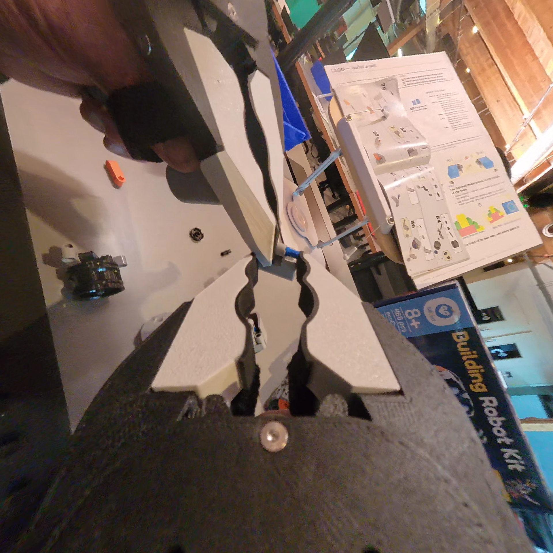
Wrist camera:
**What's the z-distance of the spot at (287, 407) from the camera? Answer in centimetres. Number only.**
26.4

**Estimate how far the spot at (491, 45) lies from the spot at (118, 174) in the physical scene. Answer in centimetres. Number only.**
702.6

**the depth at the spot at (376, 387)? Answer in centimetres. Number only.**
6.3

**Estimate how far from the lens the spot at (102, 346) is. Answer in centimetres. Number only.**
17.1

